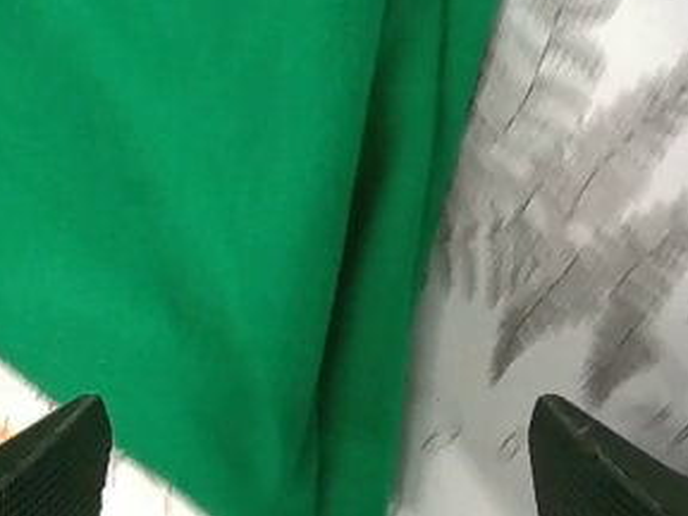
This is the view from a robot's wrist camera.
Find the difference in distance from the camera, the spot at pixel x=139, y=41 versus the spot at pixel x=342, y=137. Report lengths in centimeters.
3.2 centimetres.
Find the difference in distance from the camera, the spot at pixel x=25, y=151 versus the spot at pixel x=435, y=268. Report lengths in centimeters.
3.9 centimetres.
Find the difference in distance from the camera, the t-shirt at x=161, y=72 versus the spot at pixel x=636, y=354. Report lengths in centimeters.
3.3 centimetres.
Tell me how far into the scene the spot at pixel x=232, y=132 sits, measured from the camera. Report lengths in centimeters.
17.6 centimetres.
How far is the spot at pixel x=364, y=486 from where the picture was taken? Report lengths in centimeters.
17.4 centimetres.
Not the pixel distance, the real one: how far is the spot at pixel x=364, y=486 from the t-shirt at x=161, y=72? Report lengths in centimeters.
9.0 centimetres.
